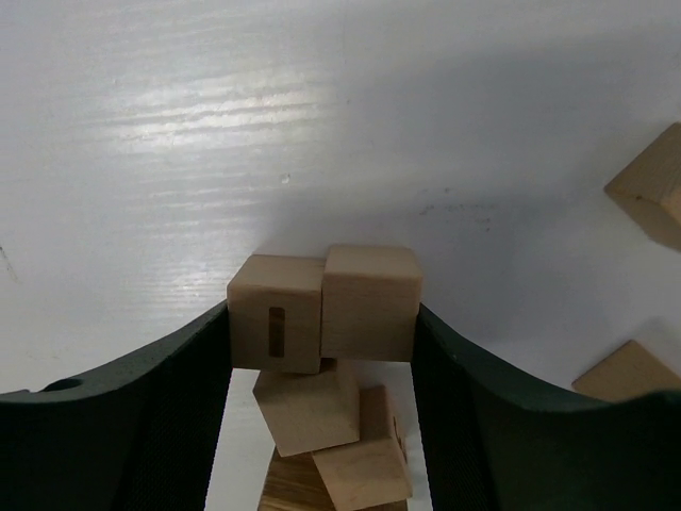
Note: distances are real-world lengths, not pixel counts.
### Between pixel (55, 150) and pixel (479, 135), how far is it?
14.9 centimeters

### Say the depth of pixel (55, 150).
14.9 centimeters

### Pixel (550, 50) vs pixel (511, 344): is the first one farther from the camera?
no

### I'm wondering how far pixel (171, 97) is from pixel (503, 91).
11.0 centimeters

### Compute the depth of pixel (633, 97) in camera coordinates.
13.2 centimeters

### Between pixel (633, 97) and pixel (511, 344), what's the distance?
9.4 centimeters

### the depth at pixel (479, 135)?
13.9 centimeters

